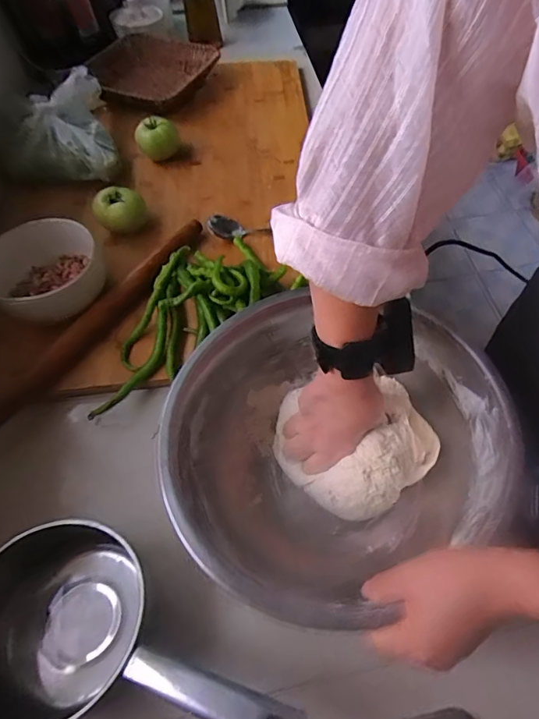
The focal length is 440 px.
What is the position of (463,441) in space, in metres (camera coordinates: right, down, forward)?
(0.219, 0.093, 0.469)

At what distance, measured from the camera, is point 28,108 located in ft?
2.532

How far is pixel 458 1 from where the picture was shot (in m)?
0.169

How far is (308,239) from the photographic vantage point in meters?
0.288

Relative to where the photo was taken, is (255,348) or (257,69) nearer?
(255,348)

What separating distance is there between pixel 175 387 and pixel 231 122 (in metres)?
0.619

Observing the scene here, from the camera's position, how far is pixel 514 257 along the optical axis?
480 millimetres

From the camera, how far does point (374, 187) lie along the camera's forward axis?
25.1 centimetres

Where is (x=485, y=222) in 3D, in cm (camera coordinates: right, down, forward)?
(24.6, -15.4, 47.0)

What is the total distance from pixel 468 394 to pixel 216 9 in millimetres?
1098

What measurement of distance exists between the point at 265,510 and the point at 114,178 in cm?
59.5

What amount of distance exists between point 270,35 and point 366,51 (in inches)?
42.93

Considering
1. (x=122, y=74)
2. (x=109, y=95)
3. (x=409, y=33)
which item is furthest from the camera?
(x=122, y=74)

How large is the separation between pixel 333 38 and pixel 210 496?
192.7 centimetres

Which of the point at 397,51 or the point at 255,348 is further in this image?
the point at 255,348

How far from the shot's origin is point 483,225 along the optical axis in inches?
18.57

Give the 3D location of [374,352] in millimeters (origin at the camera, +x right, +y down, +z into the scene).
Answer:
(96, -6, 390)

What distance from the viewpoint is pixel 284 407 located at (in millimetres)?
514

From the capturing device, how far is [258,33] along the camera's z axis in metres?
1.071

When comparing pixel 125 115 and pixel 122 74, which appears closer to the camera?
pixel 125 115

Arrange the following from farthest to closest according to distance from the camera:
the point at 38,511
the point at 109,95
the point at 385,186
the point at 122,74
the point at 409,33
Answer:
1. the point at 122,74
2. the point at 109,95
3. the point at 38,511
4. the point at 385,186
5. the point at 409,33

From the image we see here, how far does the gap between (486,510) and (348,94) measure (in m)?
0.336

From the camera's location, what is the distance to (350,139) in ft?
0.770
